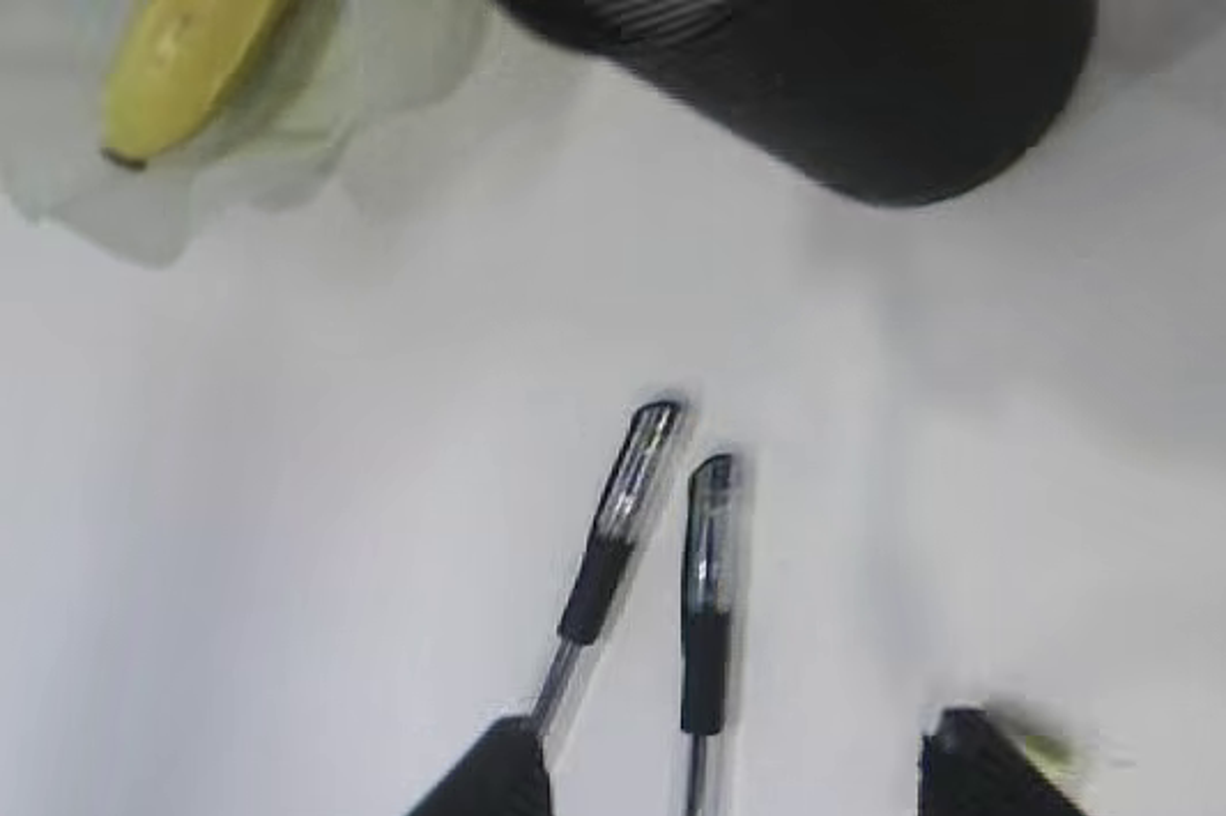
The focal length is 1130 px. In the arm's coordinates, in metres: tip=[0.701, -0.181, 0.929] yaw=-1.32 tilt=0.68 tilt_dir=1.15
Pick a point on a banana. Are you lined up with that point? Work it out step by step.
Banana: at (187, 51)
Where the gripper would land, going straight down: (1062, 613)
Gap right in the picture ≈ -0.246 m
Gap up in the picture ≈ 0.154 m
Picture right, in the arm's axes = (cos(yaw), sin(yaw)) = (cos(-1.32), sin(-1.32)) = (0.248, -0.969)
Picture up, in the arm's axes = (-sin(yaw), cos(yaw)) = (0.969, 0.248)
Move = gap right * picture right + gap up * picture up = -0.246 * (0.248, -0.969) + 0.154 * (0.969, 0.248) = (0.088, 0.277) m
Goal = tip + move = (0.701, -0.181) + (0.088, 0.277) = (0.789, 0.096) m
Length of the move = sqrt(0.088^2 + 0.277^2) = 0.291 m
Lined up (within 0.02 m)? 0.291 >= 0.02, so no
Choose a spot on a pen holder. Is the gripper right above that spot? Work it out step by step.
Pen holder: at (902, 102)
Where the gripper would land, going straight down: (1062, 613)
Gap right in the picture ≈ -0.016 m
Gap up in the picture ≈ 0.095 m
Picture right, in the arm's axes = (cos(yaw), sin(yaw)) = (cos(-1.32), sin(-1.32)) = (0.248, -0.969)
Picture up, in the arm's axes = (-sin(yaw), cos(yaw)) = (0.969, 0.248)
Move = gap right * picture right + gap up * picture up = -0.016 * (0.248, -0.969) + 0.095 * (0.969, 0.248) = (0.088, 0.039) m
Goal = tip + move = (0.701, -0.181) + (0.088, 0.039) = (0.789, -0.142) m
Length of the move = sqrt(0.088^2 + 0.039^2) = 0.096 m
Lined up (within 0.02 m)? 0.096 >= 0.02, so no
